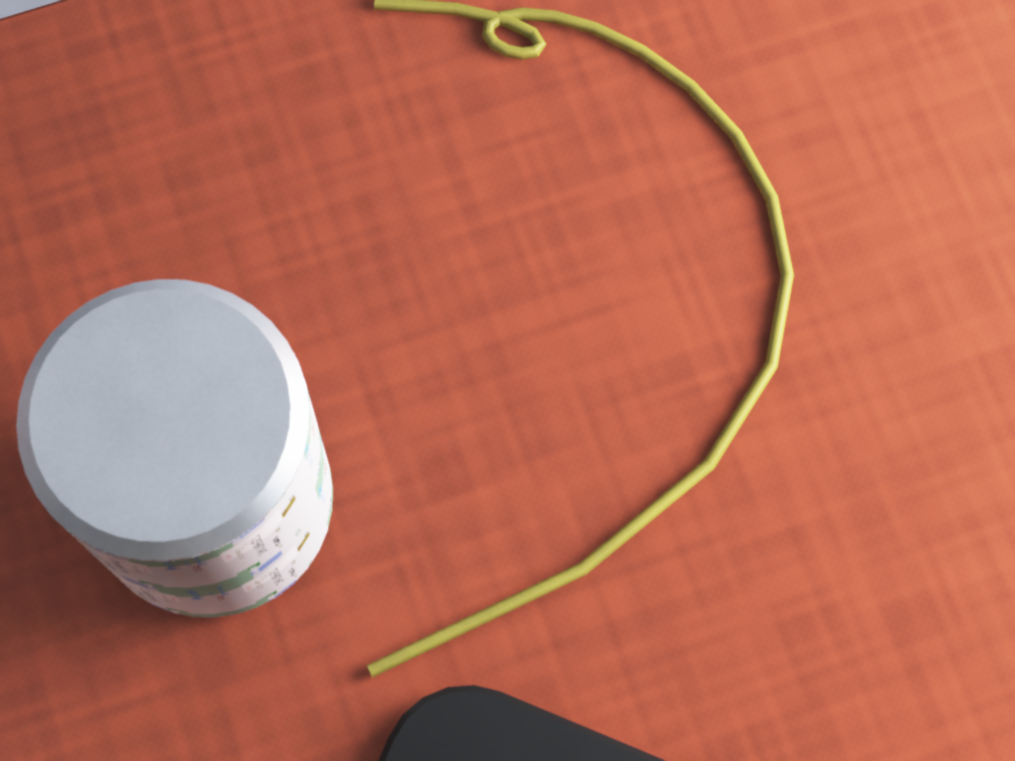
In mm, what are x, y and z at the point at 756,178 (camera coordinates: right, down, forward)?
(81, -66, 605)

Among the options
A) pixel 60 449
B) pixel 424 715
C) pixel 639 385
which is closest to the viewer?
pixel 60 449

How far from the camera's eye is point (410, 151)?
0.608 m

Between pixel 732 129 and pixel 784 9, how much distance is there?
50 mm

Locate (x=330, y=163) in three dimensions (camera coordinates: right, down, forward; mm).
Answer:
(-58, -71, 606)

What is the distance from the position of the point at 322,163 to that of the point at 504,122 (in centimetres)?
6.1

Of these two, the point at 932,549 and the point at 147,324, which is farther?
the point at 932,549

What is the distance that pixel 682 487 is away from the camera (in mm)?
576

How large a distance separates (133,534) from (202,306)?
61 millimetres

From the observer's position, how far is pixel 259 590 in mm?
540

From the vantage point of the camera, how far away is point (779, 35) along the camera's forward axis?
2.043 feet

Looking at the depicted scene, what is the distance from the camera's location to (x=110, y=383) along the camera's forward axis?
0.471 metres

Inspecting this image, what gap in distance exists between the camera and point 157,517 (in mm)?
462

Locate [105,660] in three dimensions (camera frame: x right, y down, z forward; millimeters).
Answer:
(-122, 85, 561)

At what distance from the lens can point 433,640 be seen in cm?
56.2

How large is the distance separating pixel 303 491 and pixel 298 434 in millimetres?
29

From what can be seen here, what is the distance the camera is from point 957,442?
58.7cm

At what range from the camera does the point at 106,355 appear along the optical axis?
473 millimetres

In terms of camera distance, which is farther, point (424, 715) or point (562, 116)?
point (562, 116)

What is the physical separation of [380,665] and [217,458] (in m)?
0.119

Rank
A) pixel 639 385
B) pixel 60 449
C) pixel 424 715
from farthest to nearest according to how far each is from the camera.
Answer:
pixel 639 385 > pixel 424 715 > pixel 60 449

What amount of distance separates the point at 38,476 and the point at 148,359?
40 mm

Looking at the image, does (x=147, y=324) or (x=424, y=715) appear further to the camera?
(x=424, y=715)
